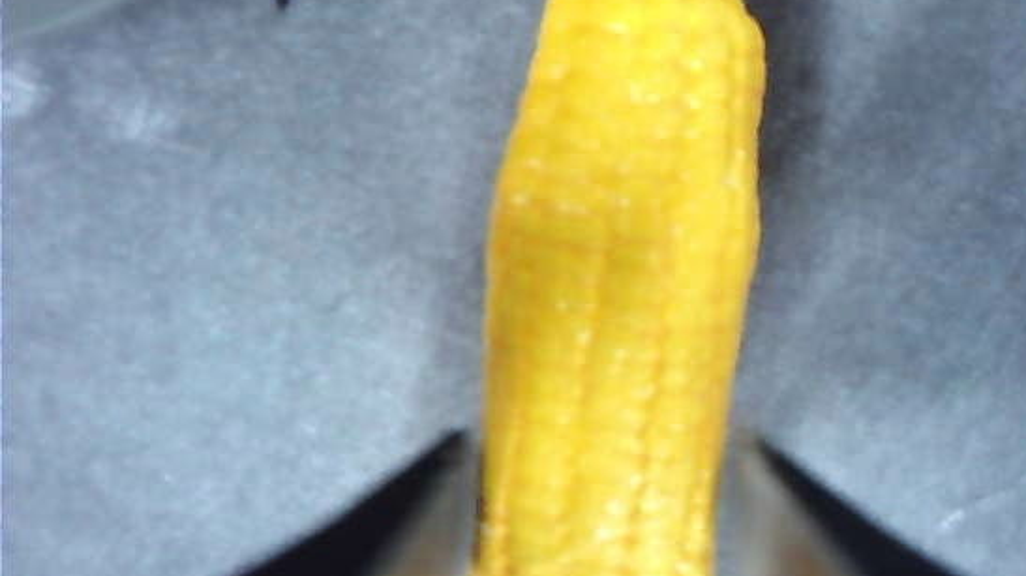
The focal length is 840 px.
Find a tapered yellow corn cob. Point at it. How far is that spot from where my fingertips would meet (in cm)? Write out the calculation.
Where the fingertips would meet: at (622, 489), depth: about 12.3 cm
Tapered yellow corn cob: at (623, 246), depth: about 11.1 cm
Ahead = object depth - fingertip depth = 11.1 - 12.3 = -1.2 cm
Right of the fingertips: about 0.0 cm
Down from the fingertips: about -3.5 cm
Distance = sqrt(ahead^2 + right^2 + down^2) = sqrt((-1.2)^2 + 0.0^2 + (-3.5)^2) = 3.7 cm
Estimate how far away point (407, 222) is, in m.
0.150
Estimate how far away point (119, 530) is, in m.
0.172
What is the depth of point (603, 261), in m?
0.111
